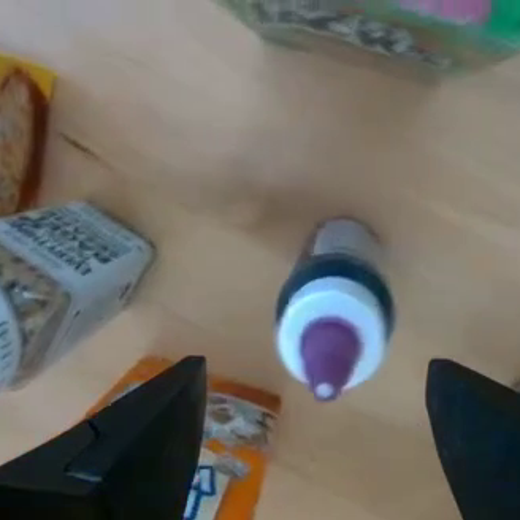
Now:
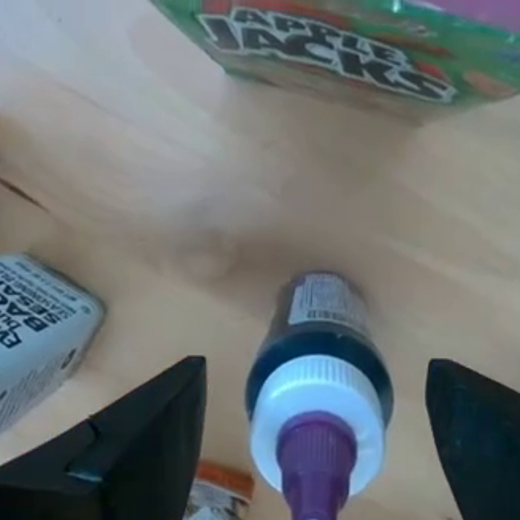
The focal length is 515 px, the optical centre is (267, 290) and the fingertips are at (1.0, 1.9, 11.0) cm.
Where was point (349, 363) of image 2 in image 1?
[360, 283]
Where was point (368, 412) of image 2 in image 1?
[374, 322]
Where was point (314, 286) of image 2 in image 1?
[336, 228]
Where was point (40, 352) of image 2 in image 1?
[104, 282]
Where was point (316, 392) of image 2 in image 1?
[332, 302]
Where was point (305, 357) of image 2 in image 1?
[325, 278]
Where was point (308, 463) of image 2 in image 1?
[323, 348]
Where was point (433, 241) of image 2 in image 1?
[443, 191]
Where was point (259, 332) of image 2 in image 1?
[286, 269]
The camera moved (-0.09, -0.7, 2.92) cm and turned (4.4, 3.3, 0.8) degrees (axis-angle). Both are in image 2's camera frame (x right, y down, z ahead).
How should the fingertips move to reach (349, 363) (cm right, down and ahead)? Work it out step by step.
Same point in image 1: (360, 283)
Lens distortion: small
Without the rotation = (360, 283) rotated by (-4.4, -3.3, -0.8) degrees = (330, 321)
Disparity in y = 321 − 363 = -42 px
Pixels from centre = 321 − 290 = 31 px
Depth = (focal length × move down − pixels from centre × move ahead) ÷ disparity = (515 × (-0.7) − 31 × 2.92) ÷ (-42) = (-360.5 − 90.52) ÷ (-42) = -451.02 ÷ (-42) = 10.7 cm
Right of the camera = (x − centre x) × depth ÷ focal length = (349 − 267) × 10.7 ÷ 515 = 1.7 cm
Down from the camera = (y − centre y) × depth ÷ focal length = (363 − 290) × 10.7 ÷ 515 = 1.5 cm
Offset = (right, down, depth) − fingertips = (1.7, 1.5, 10.7) − (1.0, 1.9, 11.0) = (0.7, -0.4, -0.3) cm
Would closing now pinch that exact spot? yes
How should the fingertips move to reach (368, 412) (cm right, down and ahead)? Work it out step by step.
Same point in image 1: (374, 322)
Lens distortion: small
Without the rotation = (374, 322) rotated by (-4.4, -3.3, -0.8) degrees = (345, 360)
Disparity in y = 360 − 412 = -52 px
Pixels from centre = 360 − 290 = 70 px
Depth = (focal length × move down − pixels from centre × move ahead) ÷ disparity = (515 × (-0.7) − 70 × 2.92) ÷ (-52) = (-360.5 − 204.4) ÷ (-52) = -564.9 ÷ (-52) = 10.9 cm
Right of the camera = (x − centre x) × depth ÷ focal length = (368 − 267) × 10.9 ÷ 515 = 2.1 cm
Down from the camera = (y − centre y) × depth ÷ focal length = (412 − 290) × 10.9 ÷ 515 = 2.6 cm
Offset = (right, down, depth) − fingertips = (2.1, 2.6, 10.9) − (1.0, 1.9, 11.0) = (1.1, 0.7, -0.1) cm
Would closing now pinch that exact spot? yes
